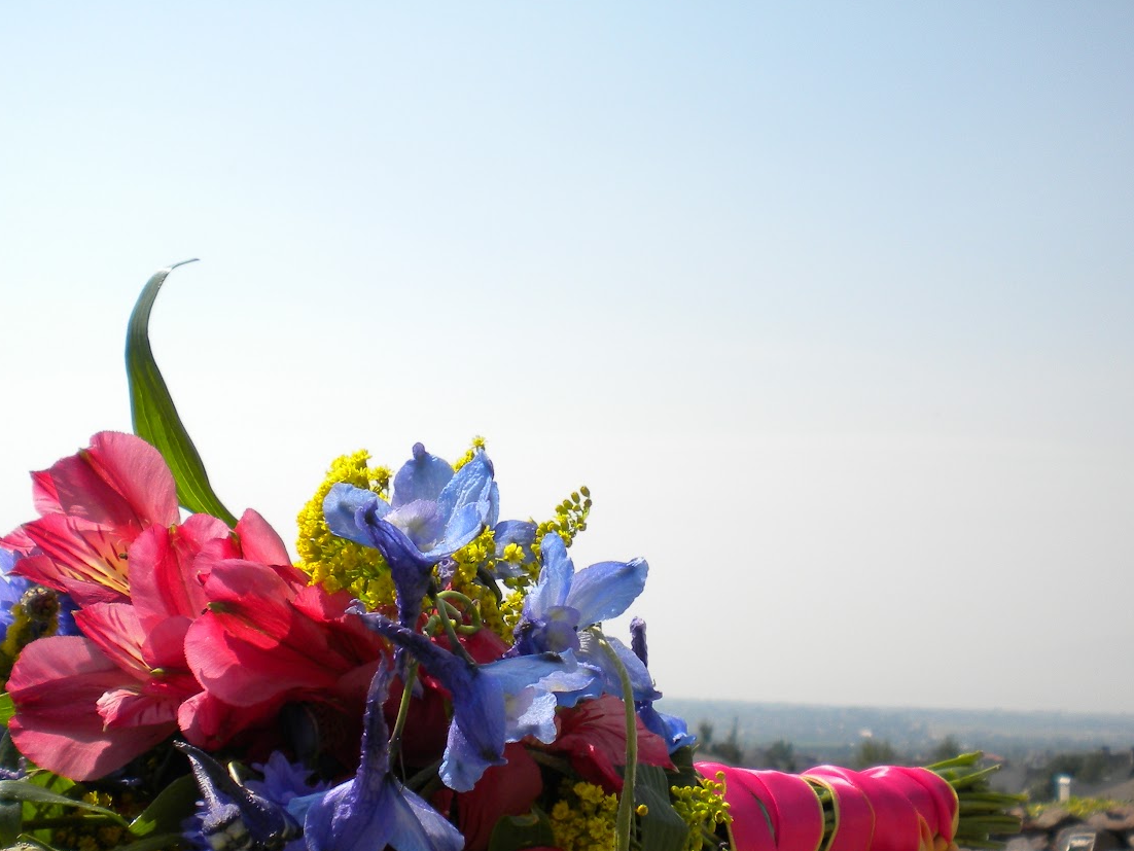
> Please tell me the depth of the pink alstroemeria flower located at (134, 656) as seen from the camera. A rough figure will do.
319 mm
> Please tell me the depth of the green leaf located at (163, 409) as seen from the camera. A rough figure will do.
381 mm
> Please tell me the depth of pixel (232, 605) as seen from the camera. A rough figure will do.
296 mm
